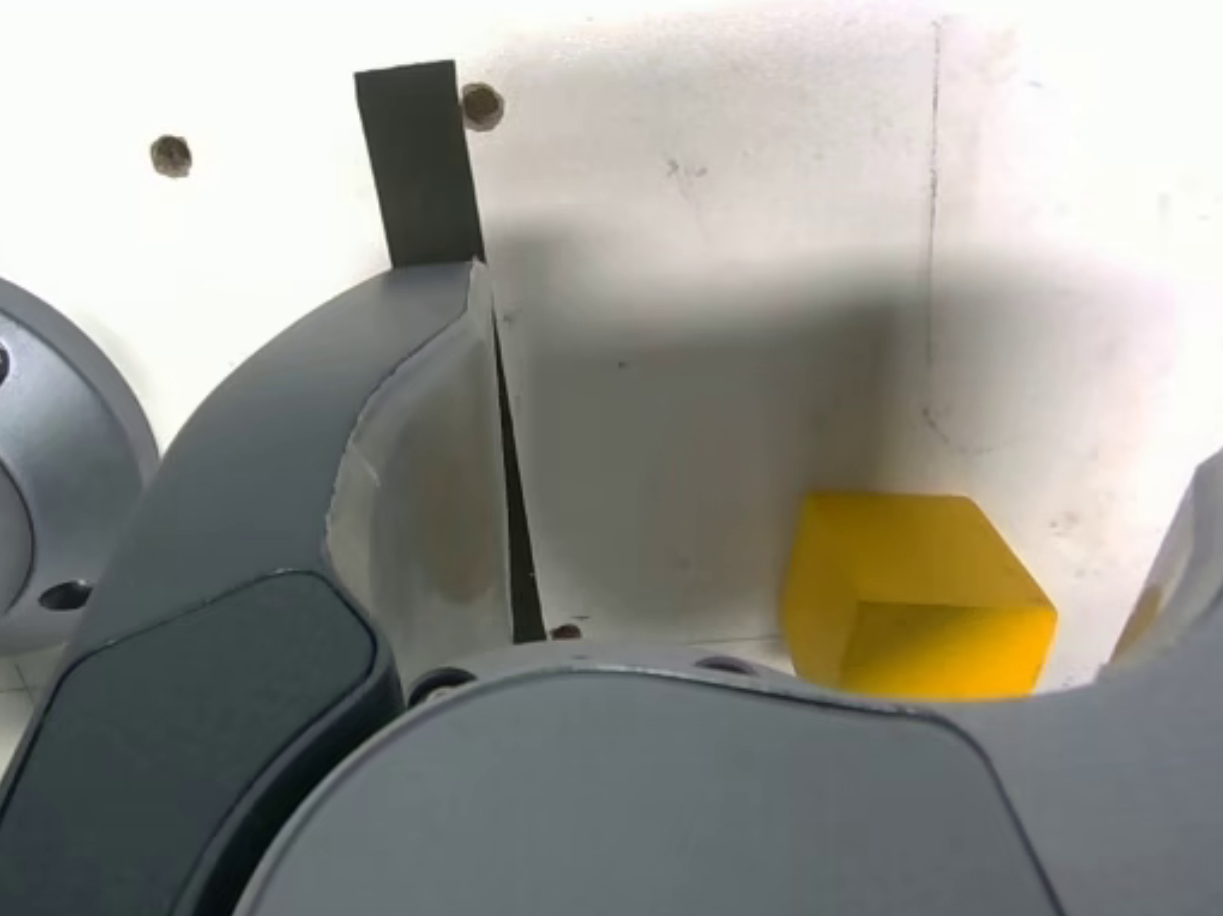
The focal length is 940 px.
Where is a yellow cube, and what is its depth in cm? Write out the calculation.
Position in the image: (907, 598)
Edge pixels: (785, 592), (1049, 601)
Apparent size = sqrt((1049 - 785)**2 + (601 - 592)**2) = 264 px
Actual size ~ 5.5 cm
Distance = focal length * actual size / apparent size = 940 * 5.5 / 264 = 19.6 cm
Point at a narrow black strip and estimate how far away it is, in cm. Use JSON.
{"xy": [413, 118], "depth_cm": 18.6}
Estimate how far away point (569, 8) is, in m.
0.18
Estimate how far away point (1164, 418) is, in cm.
20.6
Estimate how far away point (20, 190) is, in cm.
19.5
